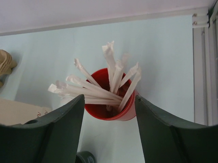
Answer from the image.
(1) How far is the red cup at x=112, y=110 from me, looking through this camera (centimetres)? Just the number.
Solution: 38.7
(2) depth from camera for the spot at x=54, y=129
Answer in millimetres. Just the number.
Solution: 72
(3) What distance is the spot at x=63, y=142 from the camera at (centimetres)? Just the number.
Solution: 8.5
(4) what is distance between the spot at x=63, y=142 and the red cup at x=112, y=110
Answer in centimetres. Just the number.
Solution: 30.7
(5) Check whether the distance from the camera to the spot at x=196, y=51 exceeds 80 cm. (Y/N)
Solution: N
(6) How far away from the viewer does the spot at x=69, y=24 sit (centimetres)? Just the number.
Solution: 57.6
